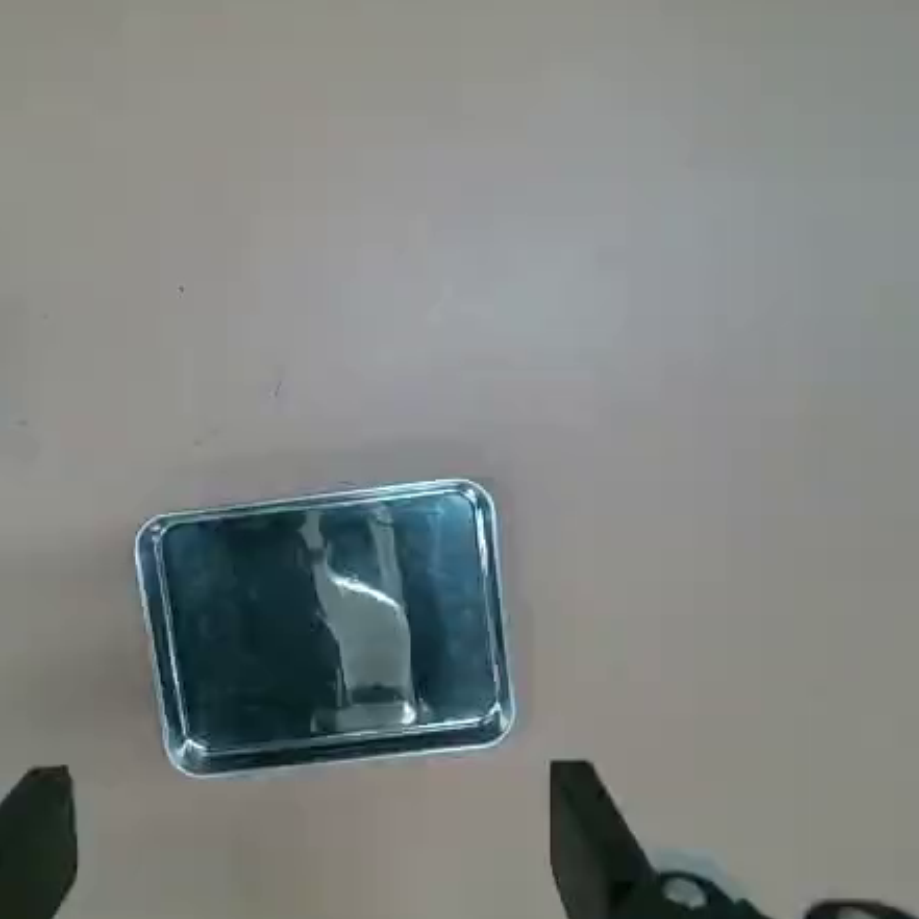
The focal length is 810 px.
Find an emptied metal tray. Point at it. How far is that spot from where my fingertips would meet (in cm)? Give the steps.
Where the fingertips would meet: pixel (319, 767), depth ≈ 15.6 cm
Emptied metal tray: pixel (326, 626), depth ≈ 60.7 cm
Ahead = object depth − fingertip depth = 60.7 − 15.6 = 45.1 cm
Right of the fingertips ≈ -1.9 cm
Down from the fingertips ≈ 5.1 cm
Distance = √(ahead² + right² + down²) = √(45.1² + (-1.9)² + 5.1²) = 45.4 cm
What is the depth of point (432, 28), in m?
0.568
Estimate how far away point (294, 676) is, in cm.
61.1
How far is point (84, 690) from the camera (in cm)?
62.2
